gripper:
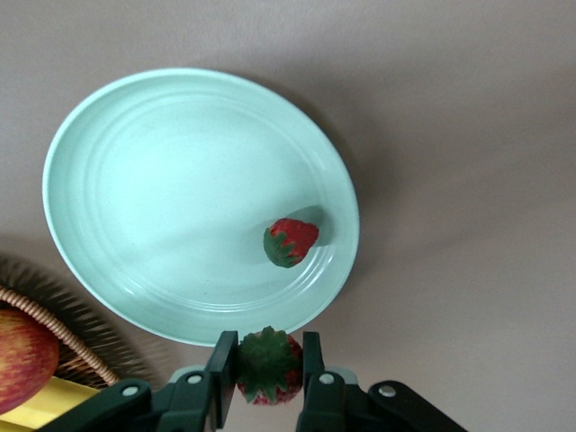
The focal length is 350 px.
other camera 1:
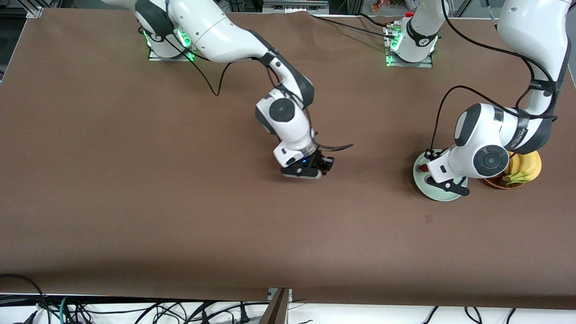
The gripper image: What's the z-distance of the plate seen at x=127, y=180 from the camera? From where the picture was taken, the plate seen at x=127, y=180 is about 9.1 inches away.
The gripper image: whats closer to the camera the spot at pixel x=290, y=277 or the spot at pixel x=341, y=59 In the comparison between the spot at pixel x=290, y=277 and the spot at pixel x=341, y=59, the closer to the camera is the spot at pixel x=341, y=59.
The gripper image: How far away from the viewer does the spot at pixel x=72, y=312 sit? The z-distance from the camera to the spot at pixel x=72, y=312 is 11.5 inches.
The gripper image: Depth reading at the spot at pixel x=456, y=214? The depth of the spot at pixel x=456, y=214 is 9.4 inches.
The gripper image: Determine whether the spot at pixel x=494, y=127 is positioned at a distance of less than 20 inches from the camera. Yes
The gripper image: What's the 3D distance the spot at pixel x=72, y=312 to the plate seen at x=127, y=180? The plate seen at x=127, y=180 lies at a distance from the spot at pixel x=72, y=312 of about 5.6 inches.
